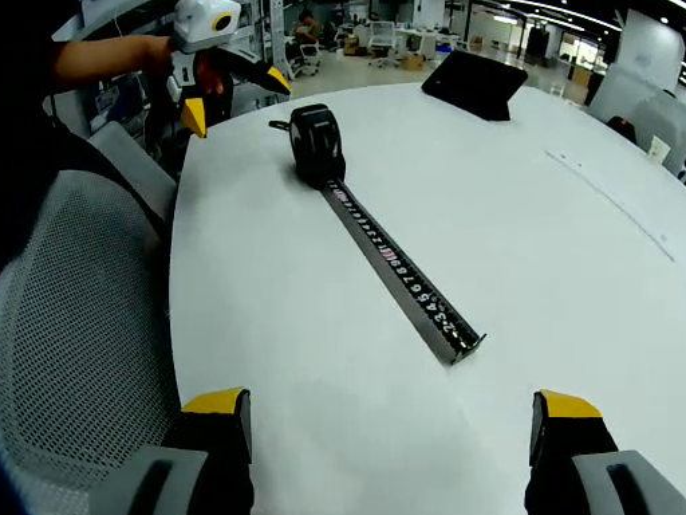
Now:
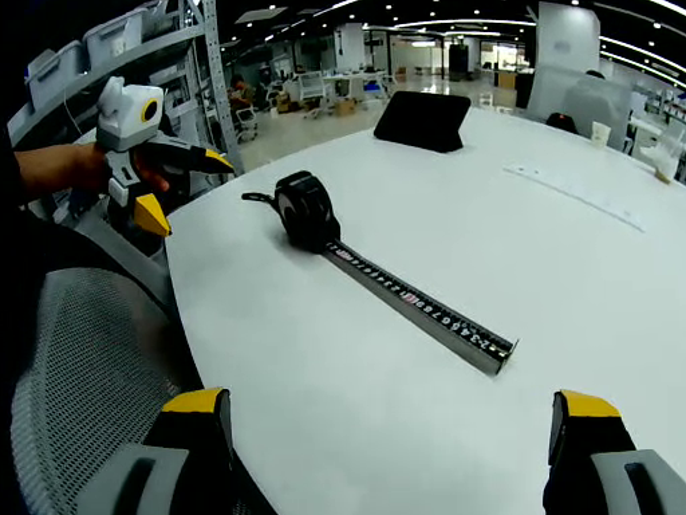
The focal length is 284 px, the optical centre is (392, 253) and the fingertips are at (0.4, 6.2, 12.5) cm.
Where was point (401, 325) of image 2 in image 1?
[370, 281]
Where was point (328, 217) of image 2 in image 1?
[335, 155]
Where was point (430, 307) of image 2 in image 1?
[405, 269]
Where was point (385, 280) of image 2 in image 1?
[370, 229]
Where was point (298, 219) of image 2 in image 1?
[303, 150]
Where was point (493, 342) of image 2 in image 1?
[458, 328]
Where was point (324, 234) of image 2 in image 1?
[328, 170]
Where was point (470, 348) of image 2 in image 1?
[431, 327]
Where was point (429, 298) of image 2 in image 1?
[407, 259]
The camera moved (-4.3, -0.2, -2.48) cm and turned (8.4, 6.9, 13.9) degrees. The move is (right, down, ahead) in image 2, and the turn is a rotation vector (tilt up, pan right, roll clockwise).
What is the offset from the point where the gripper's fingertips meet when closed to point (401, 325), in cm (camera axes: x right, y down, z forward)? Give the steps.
Same point in image 1: (370, 281)
Lens distortion: small
Corrected for the turn = (370, 281) rotated by (-8.4, -6.9, -13.9) degrees = (347, 333)
Parallax in x = 347 - 401 = -54 px
Pixels from centre = 347 - 392 = -45 px
Depth = (focal length × move right - pixels from centre × move ahead) / parallax = (284 × (-4.3) - (-45) × (-2.48)) / (-54) = (-1221.2 - 111.6) / (-54) = -1332.8 / (-54) = 24.7 cm
Right of the camera ≈ 0.8 cm
Down from the camera ≈ 6.4 cm
Offset = (right, down, depth) - fingertips = (0.8, 6.4, 24.7) - (0.4, 6.2, 12.5) = (0.4, 0.2, 12.2) cm
Is that point where the fingertips would close? no
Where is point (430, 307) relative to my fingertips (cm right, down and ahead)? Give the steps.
Same point in image 1: (405, 269)
Lens distortion: small
Corrected for the turn = (405, 269) rotated by (-8.4, -6.9, -13.9) degrees = (380, 312)
Parallax in x = 380 - 430 = -50 px
Pixels from centre = 380 - 392 = -12 px
Depth = (focal length × move right - pixels from centre × move ahead) / parallax = (284 × (-4.3) - (-12) × (-2.48)) / (-50) = (-1221.2 - 29.76) / (-50) = -1250.96 / (-50) = 25.0 cm
Right of the camera ≈ 3.4 cm
Down from the camera ≈ 4.9 cm
Offset = (right, down, depth) - fingertips = (3.4, 4.9, 25.0) - (0.4, 6.2, 12.5) = (3.0, -1.3, 12.5) cm
Is that point where the fingertips would close? no
